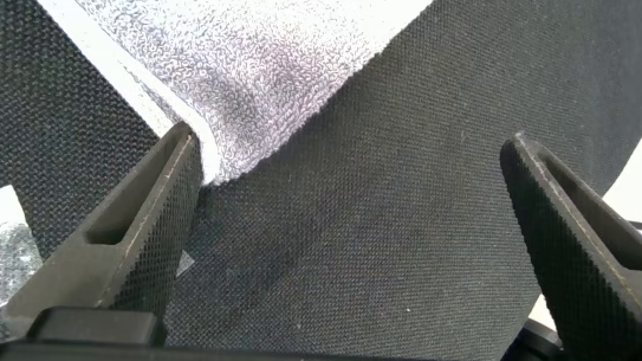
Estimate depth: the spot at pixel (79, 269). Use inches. 2.7in
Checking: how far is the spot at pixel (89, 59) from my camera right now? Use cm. 10.1cm
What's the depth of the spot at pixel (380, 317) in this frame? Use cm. 16.2cm
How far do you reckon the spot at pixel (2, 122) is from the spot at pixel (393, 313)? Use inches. 5.9in
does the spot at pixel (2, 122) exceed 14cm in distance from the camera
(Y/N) N
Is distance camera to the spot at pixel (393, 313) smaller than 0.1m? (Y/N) N
